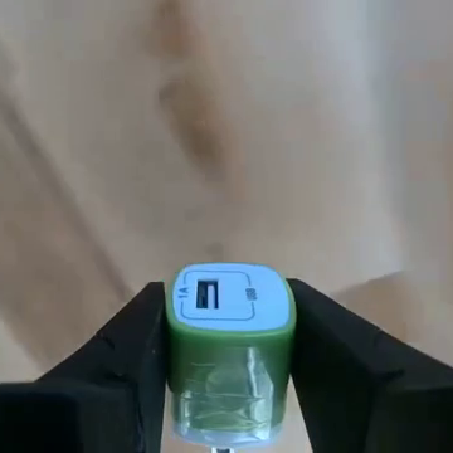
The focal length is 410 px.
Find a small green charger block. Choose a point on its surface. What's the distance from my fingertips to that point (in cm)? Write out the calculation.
Where the fingertips would meet: pixel (232, 294), depth ~ 10.9 cm
Small green charger block: pixel (230, 365), depth ~ 8.3 cm
Forward = object depth - fingertip depth = 8.3 - 10.9 = -2.6 cm
Right of the fingertips ~ -0.3 cm
Down from the fingertips ~ 1.0 cm
Straight-line distance = sqrt(forward**2 + right**2 + down**2) = sqrt((-2.6)**2 + (-0.3)**2 + 1.0**2) = 2.8 cm
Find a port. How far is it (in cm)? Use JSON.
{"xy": [215, 296], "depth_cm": 9.1}
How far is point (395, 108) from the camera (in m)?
0.116
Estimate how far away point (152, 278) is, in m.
0.131
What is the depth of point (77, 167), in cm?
11.3
